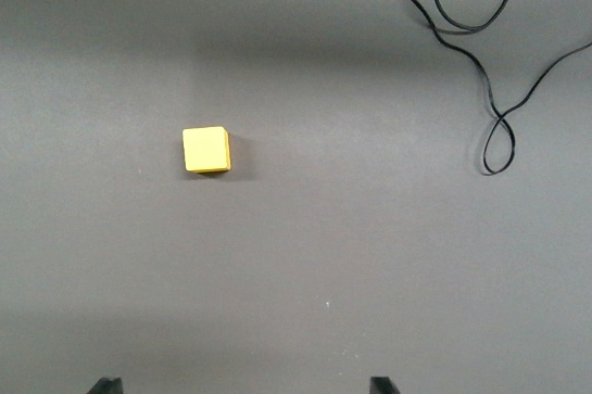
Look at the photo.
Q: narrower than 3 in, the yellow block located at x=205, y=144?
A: Yep
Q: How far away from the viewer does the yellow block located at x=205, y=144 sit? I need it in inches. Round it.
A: 20
